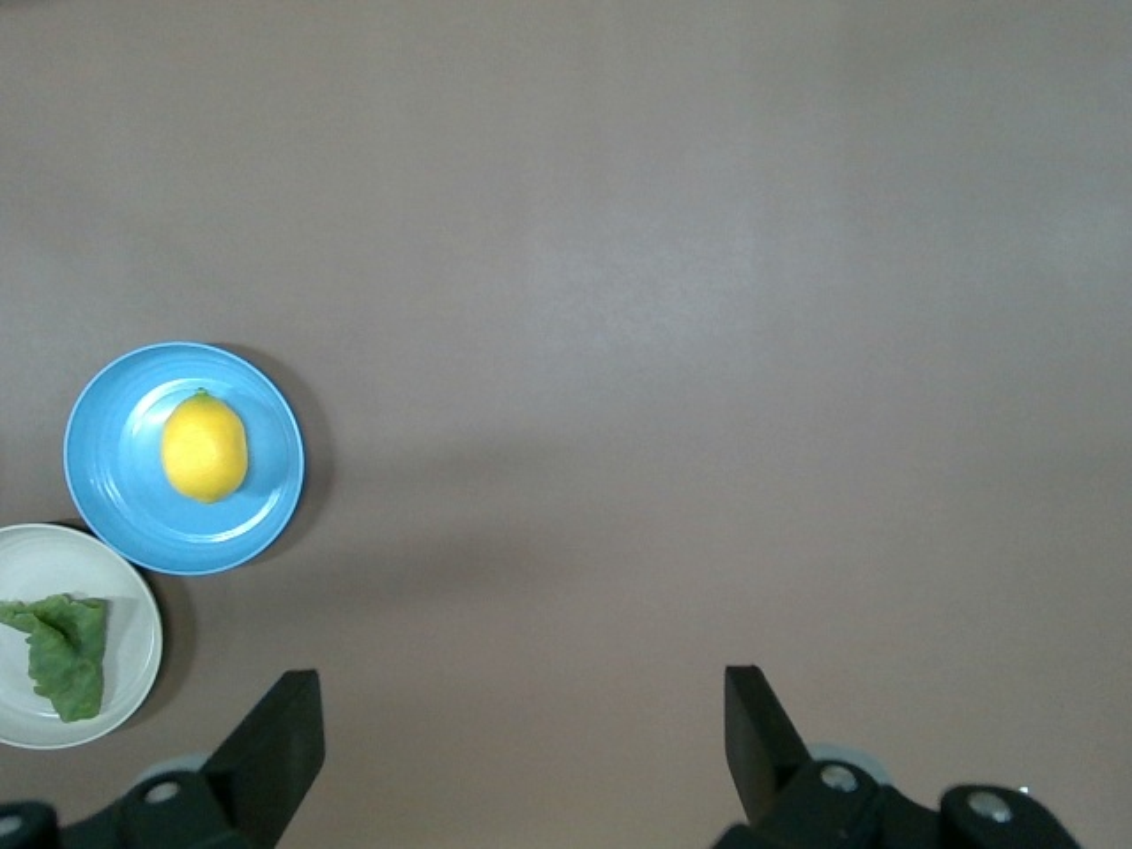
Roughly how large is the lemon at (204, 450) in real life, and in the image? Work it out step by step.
Real size ≈ 7.6 cm
Opposite edges: (169, 415), (239, 485)
Apparent size = sqrt((239 - 169)^2 + (485 - 415)^2) = 99 px
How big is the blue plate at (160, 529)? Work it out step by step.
Real size ≈ 19.8 cm
Opposite edges: (64, 458), (303, 458)
Apparent size = 303 - 64 = 239 px
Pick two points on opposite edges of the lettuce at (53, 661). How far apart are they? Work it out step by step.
Real size ≈ 9.7 cm
Opposite edges: (53, 595), (53, 706)
Apparent size = 706 - 595 = 111 px
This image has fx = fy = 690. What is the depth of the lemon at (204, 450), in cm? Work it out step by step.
Distance from the camera = focal length * real size / apparent size = 690 * 7.6 / 99 = 53.0 cm
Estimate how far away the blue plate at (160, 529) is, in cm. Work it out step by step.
Distance from the camera = focal length * real size / apparent size = 690 * 19.8 / 239 = 57.2 cm
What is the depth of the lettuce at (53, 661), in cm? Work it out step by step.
Distance from the camera = focal length * real size / apparent size = 690 * 9.7 / 111 = 60.3 cm
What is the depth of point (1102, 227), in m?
0.605
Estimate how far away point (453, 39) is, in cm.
57.3
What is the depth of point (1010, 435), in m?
0.620
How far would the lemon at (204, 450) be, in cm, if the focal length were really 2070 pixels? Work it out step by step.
Distance from the camera = focal length * real size / apparent size = 2070 * 7.6 / 99 = 158.9 cm
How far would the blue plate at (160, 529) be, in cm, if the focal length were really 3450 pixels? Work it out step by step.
Distance from the camera = focal length * real size / apparent size = 3450 * 19.8 / 239 = 285.8 cm
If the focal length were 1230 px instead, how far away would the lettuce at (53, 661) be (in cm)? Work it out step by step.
Distance from the camera = focal length * real size / apparent size = 1230 * 9.7 / 111 = 107.5 cm
